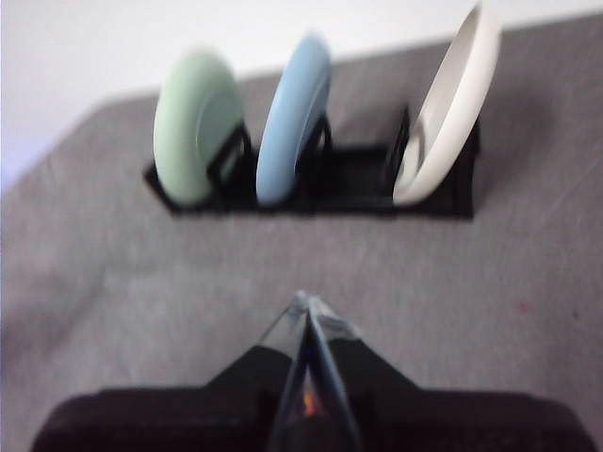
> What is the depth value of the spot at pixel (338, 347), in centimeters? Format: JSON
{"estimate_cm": 9.7}
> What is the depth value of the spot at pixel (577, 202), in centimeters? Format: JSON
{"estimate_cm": 40.1}
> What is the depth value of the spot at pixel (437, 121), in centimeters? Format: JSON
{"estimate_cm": 45.0}
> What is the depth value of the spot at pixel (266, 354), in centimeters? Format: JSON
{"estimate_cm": 9.2}
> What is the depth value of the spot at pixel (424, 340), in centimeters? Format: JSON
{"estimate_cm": 35.8}
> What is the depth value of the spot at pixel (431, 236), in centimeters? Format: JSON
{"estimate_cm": 42.9}
